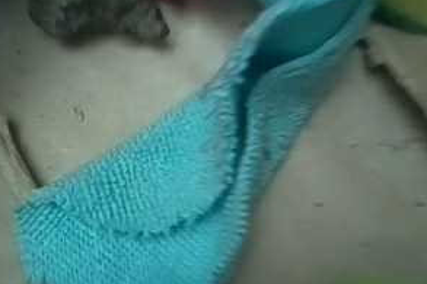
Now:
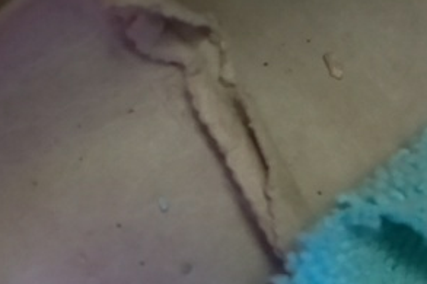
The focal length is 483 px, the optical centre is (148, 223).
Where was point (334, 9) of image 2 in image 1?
[81, 81]
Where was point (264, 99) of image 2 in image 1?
[40, 134]
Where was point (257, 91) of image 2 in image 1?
[37, 129]
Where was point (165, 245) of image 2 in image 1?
out of view
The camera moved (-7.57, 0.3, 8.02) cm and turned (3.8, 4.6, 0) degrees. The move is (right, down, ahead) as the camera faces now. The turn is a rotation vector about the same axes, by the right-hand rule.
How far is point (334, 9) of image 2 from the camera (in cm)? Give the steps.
In image 1: (81, 81)
Lens distortion: too large to triangulate
Depth ≈ 9.5 cm
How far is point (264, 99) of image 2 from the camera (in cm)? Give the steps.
In image 1: (40, 134)
Lens distortion: small
Without the rotation = (40, 134) rotated by (-3.8, -4.6, 0) degrees = (0, 165)
Disparity in x = 0 - 264 = -264 px
Pixels from centre = 0 - 148 = -148 px
Depth = (focal length * move right - pixels from centre * move ahead) / disparity = (483 * (-7.57) - (-148) * 8.02) / (-264) = (-3656.31 - (-1186.96)) / (-264) = -2469.35 / (-264) = 9.4 cm
